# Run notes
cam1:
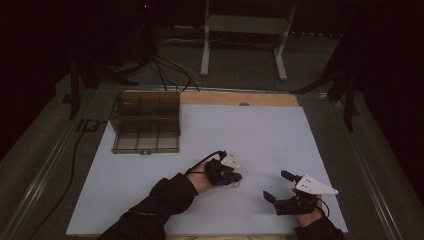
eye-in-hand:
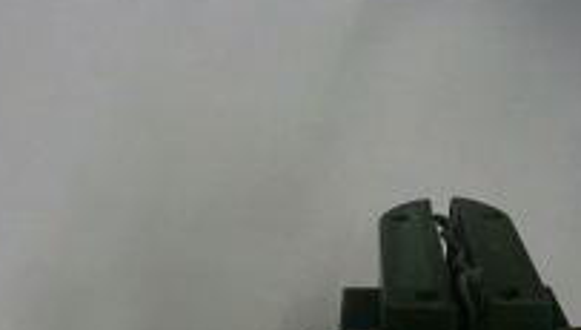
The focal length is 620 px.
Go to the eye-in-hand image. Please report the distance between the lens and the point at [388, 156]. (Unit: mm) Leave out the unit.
164
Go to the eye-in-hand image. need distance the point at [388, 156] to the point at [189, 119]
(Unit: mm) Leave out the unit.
54
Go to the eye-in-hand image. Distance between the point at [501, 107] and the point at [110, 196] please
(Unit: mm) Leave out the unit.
107
